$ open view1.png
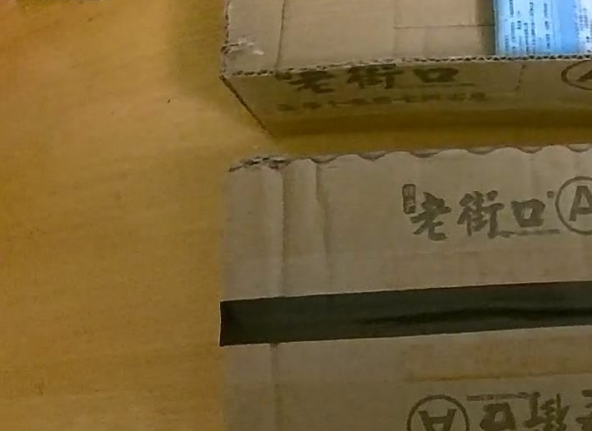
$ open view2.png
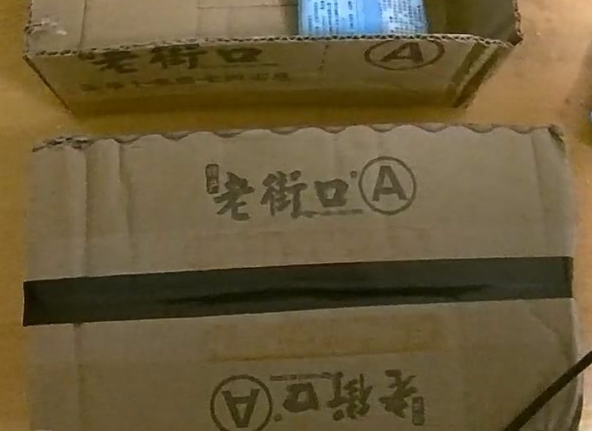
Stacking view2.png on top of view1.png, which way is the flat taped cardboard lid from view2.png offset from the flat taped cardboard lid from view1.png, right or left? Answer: left
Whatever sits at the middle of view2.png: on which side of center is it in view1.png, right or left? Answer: right
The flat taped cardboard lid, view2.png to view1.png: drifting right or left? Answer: right
